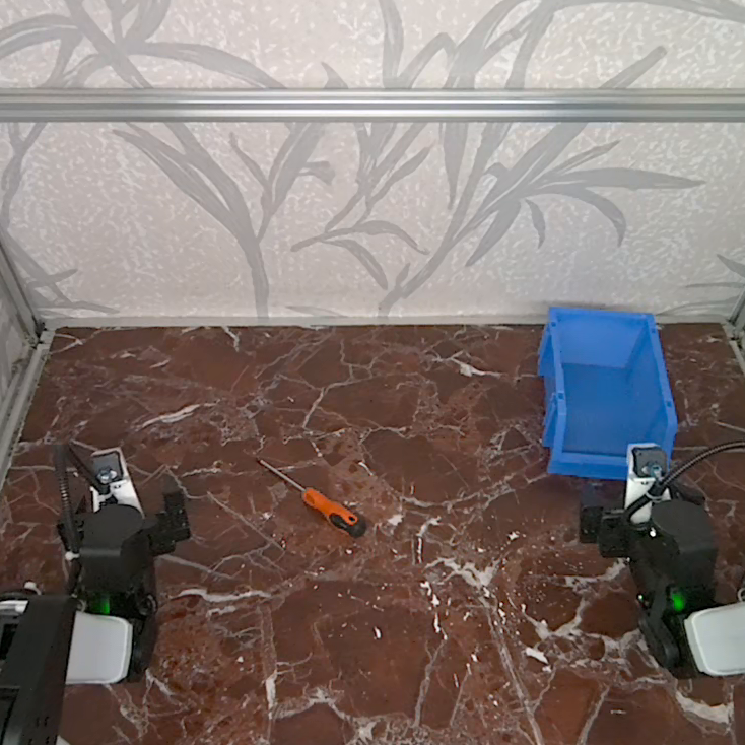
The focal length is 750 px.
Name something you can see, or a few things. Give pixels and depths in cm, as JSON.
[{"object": "orange black handled screwdriver", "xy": [336, 514], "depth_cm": 97.9}, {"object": "blue plastic bin", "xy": [604, 385], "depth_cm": 114.8}]
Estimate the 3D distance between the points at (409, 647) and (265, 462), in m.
0.324
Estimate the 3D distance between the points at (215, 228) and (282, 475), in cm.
39.3
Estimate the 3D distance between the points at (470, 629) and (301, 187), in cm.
64.9
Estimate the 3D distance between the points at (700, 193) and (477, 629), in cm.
71.1
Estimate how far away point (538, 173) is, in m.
1.076
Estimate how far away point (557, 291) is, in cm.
124.6
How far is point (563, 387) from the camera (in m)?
1.009
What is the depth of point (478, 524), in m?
1.001
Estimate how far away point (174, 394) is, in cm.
115.0
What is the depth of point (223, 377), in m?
1.172
